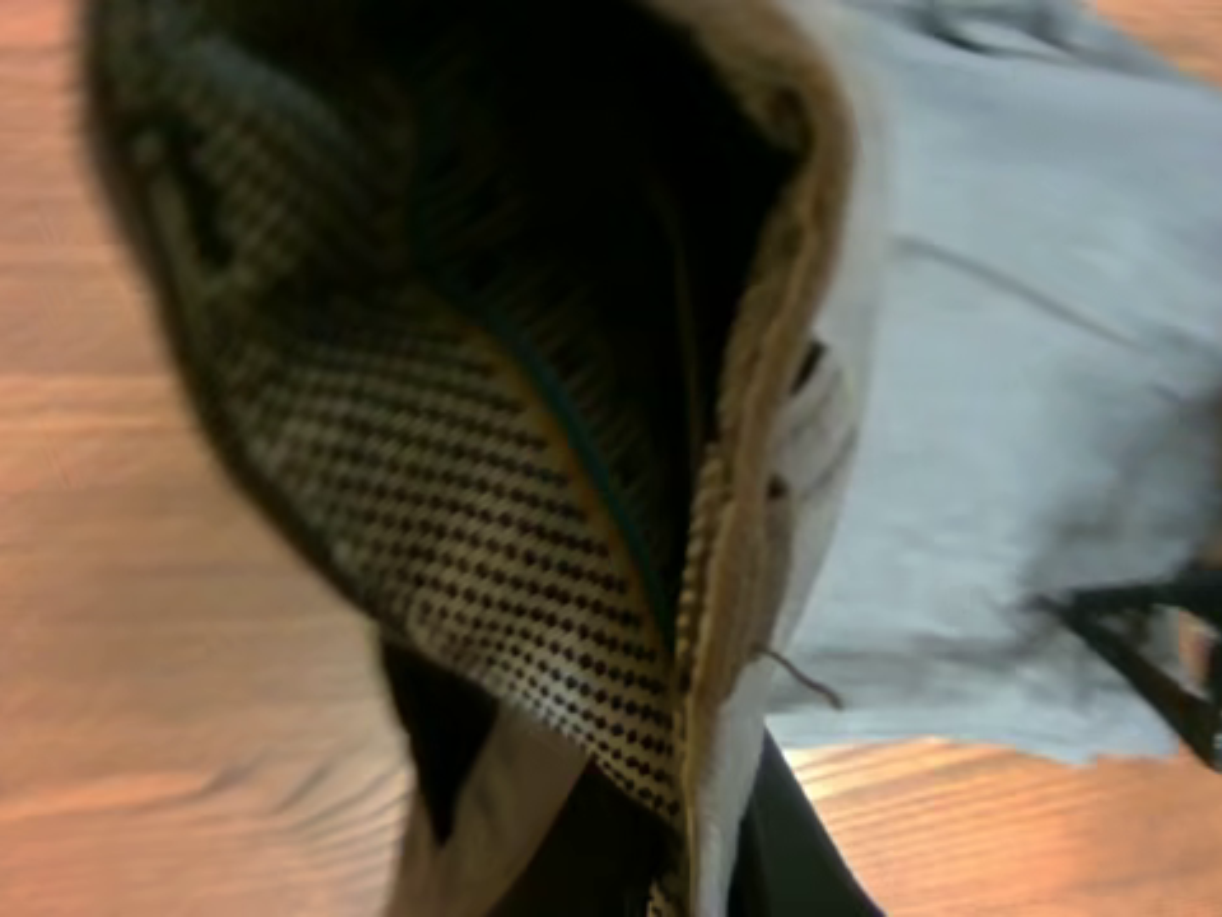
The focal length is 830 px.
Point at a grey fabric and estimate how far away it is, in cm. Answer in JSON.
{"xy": [1134, 217], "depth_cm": 33.1}
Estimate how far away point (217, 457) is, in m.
0.304
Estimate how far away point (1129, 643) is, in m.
0.327
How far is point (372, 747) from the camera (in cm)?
34.5
